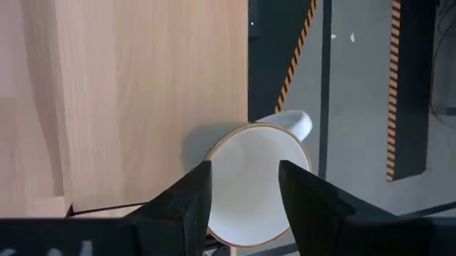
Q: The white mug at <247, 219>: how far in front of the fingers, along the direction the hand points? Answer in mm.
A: 49 mm
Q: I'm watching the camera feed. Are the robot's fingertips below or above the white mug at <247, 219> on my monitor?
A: above
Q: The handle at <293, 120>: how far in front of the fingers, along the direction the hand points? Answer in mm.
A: 104 mm
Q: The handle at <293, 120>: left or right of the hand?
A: right
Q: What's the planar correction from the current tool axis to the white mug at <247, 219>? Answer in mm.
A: 6 mm to the right / 75 mm down
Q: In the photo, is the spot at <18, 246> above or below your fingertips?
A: below
